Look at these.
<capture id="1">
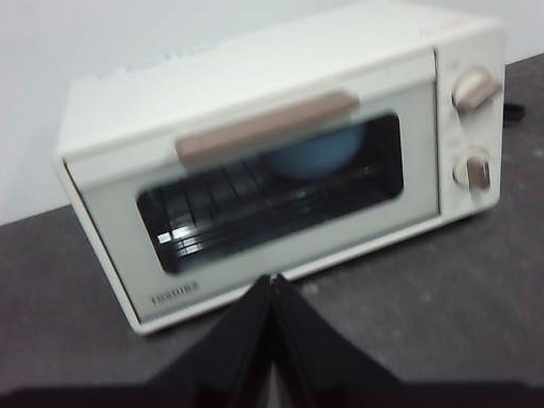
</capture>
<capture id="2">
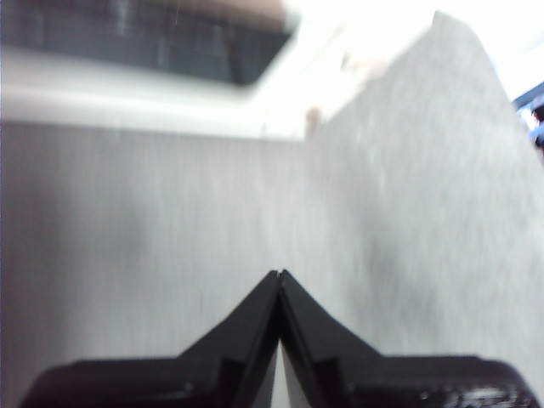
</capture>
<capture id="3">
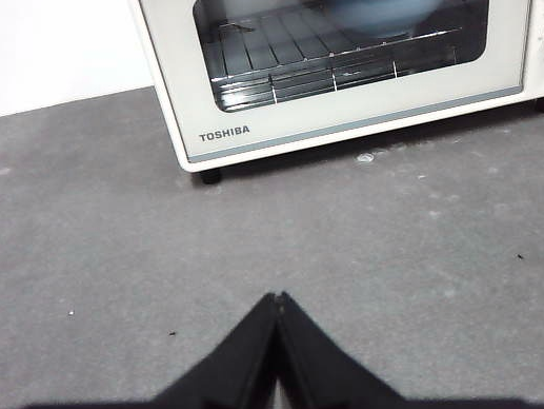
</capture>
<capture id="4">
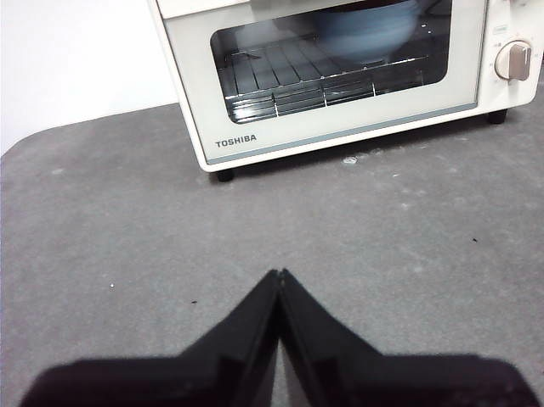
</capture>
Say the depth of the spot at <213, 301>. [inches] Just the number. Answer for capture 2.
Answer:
13.6
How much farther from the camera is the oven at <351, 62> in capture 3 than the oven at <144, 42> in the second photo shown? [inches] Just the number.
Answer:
4.8
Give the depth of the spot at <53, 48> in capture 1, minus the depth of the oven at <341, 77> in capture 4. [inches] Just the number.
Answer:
10.4
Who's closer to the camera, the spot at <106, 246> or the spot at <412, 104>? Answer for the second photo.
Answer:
spot at <106, 246>
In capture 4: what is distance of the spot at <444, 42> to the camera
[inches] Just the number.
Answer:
14.5
